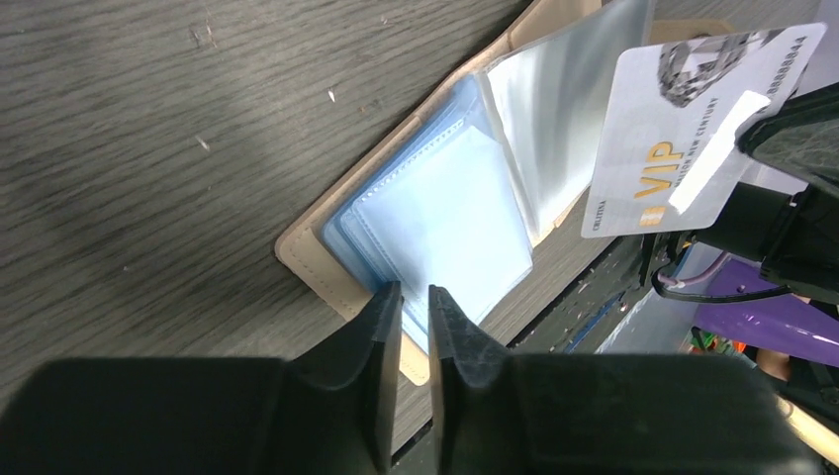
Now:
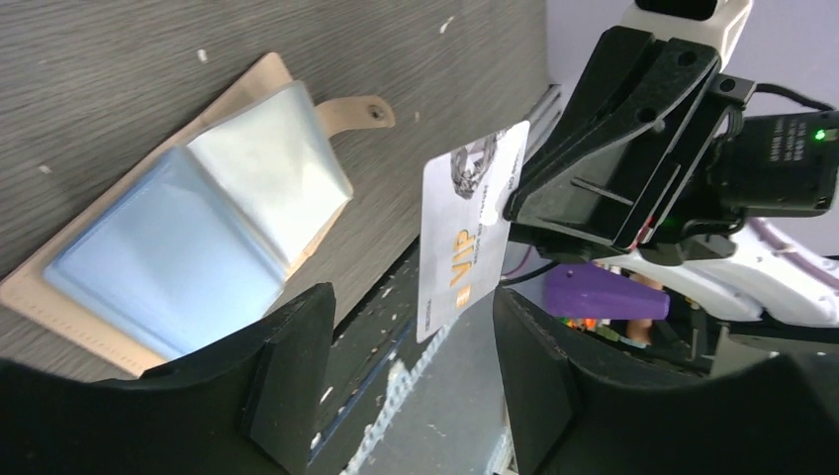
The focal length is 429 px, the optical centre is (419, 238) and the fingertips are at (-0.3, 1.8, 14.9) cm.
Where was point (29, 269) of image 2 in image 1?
[310, 222]
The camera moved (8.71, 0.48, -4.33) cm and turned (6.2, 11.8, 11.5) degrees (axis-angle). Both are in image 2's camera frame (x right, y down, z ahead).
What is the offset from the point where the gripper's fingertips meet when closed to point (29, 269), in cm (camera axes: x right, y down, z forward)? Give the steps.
Same point in image 1: (310, 222)
Lens distortion: small
Without the rotation = (310, 222) rotated by (-6.2, -11.8, -11.5) degrees = (213, 302)
Disparity in x = 213 - 29 = 184 px
Pixels from centre = 213 - 419 = -206 px
Depth = (focal length * move right - pixels from centre * move ahead) / disparity = (429 * 8.71 - (-206) * (-4.33)) / 184 = (3736.59 - 891.98) / 184 = 2844.61 / 184 = 15.5 cm
Right of the camera: about -14.3 cm
Down from the camera: about 1.1 cm
From the fingertips = (right, down, depth) - fingertips = (-14.3, 1.1, 15.5) - (-0.3, 1.8, 14.9) = (-14.0, -0.7, 0.6) cm
Between the fingers? no
